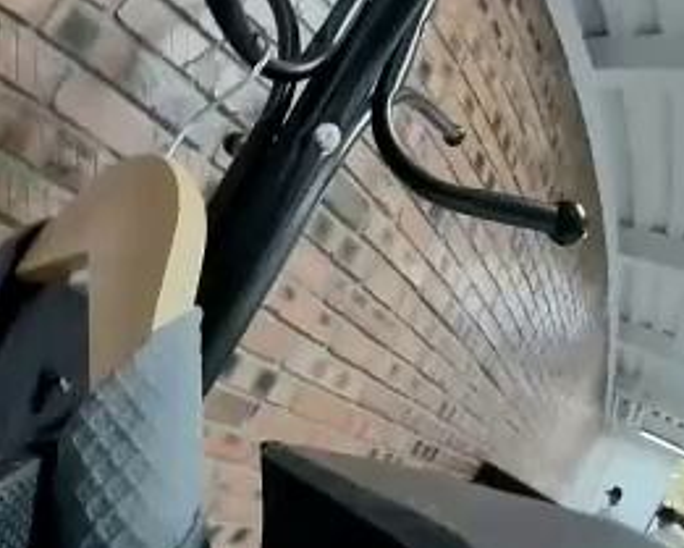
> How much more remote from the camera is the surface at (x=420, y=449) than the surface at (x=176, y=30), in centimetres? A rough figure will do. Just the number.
71
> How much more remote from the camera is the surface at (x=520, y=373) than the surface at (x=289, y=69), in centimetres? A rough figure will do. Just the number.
136
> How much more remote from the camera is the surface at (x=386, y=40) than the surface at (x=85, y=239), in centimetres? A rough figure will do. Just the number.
6
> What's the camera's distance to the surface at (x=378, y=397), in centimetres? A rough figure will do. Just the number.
83
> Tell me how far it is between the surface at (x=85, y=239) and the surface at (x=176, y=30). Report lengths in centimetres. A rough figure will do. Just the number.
37
